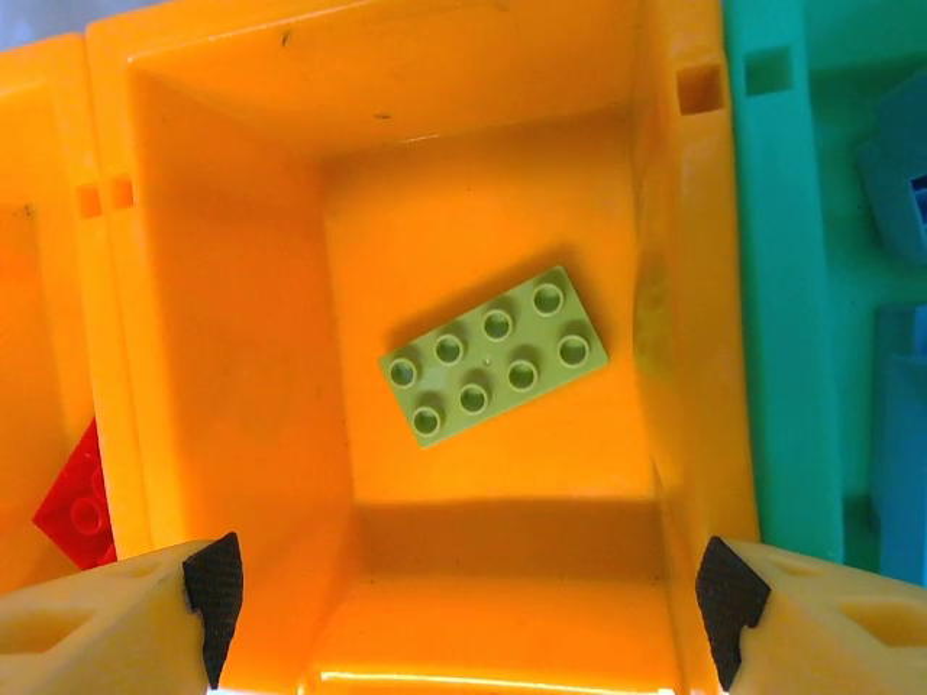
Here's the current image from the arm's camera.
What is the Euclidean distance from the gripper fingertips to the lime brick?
roughly 8.7 cm
